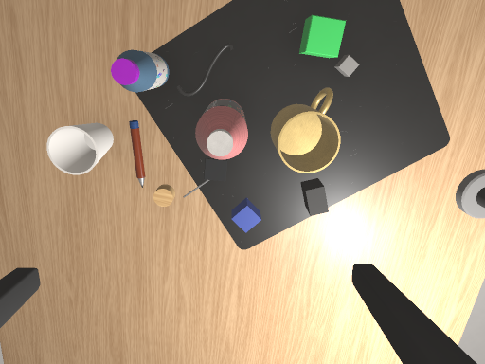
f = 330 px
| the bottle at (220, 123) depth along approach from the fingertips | 30.8 centimetres |
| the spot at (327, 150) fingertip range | 43.9 centimetres |
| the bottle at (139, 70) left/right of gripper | left |
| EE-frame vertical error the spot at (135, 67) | up: 9.0 centimetres |
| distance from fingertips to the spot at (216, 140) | 28.0 centimetres |
